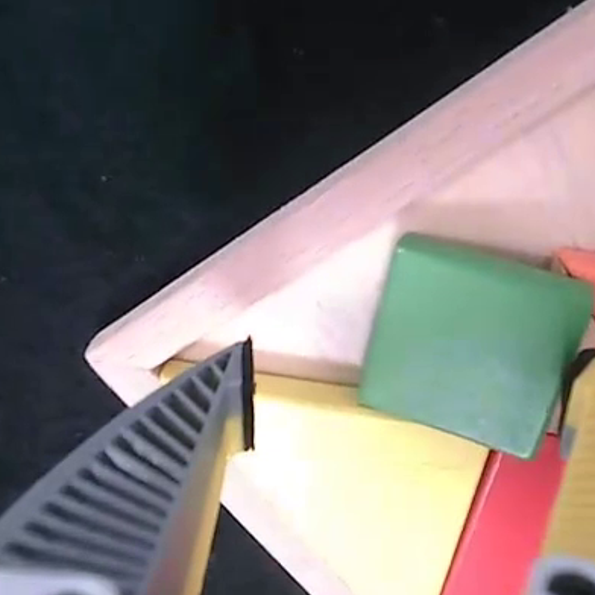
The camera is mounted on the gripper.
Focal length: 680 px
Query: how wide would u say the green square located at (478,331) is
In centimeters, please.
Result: Somewhere near 3.7 cm.
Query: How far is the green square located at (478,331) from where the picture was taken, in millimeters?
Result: That's 132 mm.
